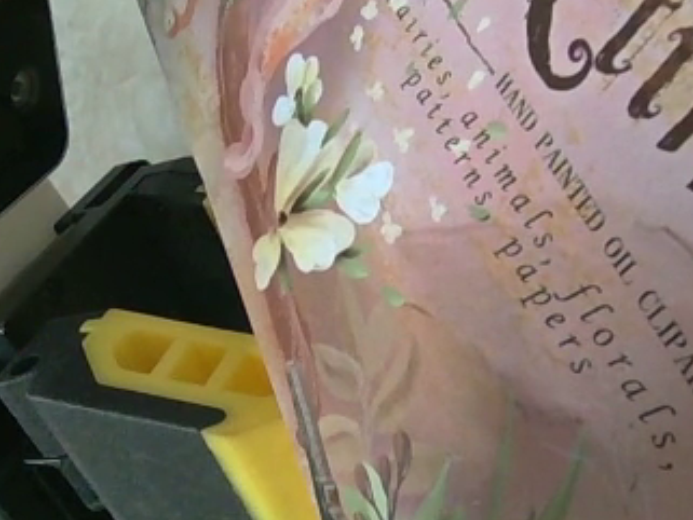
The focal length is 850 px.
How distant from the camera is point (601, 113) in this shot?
9.0 centimetres

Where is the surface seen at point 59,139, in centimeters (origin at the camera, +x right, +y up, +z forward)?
(-6.2, 2.6, 18.4)

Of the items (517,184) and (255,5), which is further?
(255,5)

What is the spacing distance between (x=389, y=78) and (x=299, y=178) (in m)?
0.022

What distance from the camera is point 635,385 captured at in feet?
0.275

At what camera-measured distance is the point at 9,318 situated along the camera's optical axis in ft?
0.565

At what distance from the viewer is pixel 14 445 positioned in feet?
0.584

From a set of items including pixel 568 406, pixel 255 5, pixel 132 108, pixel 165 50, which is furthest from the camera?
pixel 132 108

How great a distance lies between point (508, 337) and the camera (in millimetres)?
96

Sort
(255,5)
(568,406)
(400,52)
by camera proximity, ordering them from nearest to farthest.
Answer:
(568,406) → (400,52) → (255,5)

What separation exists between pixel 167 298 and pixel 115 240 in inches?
0.84

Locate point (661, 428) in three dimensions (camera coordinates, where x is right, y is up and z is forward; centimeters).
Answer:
(3.0, -1.6, 8.1)

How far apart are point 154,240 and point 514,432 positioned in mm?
137

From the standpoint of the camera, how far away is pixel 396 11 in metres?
0.117

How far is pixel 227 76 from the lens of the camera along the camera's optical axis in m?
0.151

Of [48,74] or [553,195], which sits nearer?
[553,195]

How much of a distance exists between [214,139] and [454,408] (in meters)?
0.074

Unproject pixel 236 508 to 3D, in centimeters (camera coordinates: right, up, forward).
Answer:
(-1.9, -4.4, 14.9)

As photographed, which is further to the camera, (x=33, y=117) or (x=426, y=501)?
(x=33, y=117)

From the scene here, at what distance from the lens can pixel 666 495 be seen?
0.080 metres

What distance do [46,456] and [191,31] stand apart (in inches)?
3.48

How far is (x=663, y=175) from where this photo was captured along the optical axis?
84 millimetres
